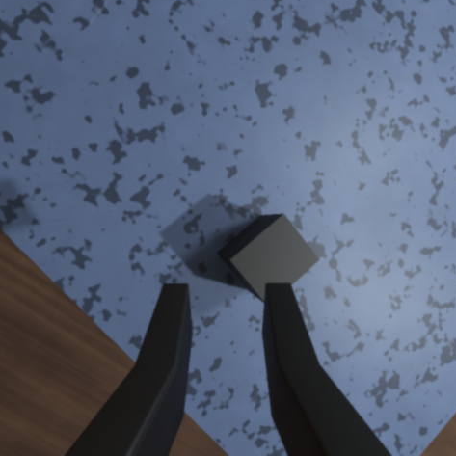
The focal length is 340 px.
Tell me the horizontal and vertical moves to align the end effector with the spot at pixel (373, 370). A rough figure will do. Right by 10 centimetres; down by 13 centimetres
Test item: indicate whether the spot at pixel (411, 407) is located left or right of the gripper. Right
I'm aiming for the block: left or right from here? Right
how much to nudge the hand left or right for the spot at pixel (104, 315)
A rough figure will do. Left by 7 centimetres
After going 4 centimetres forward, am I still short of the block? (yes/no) Yes
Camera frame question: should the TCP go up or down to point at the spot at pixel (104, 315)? Down
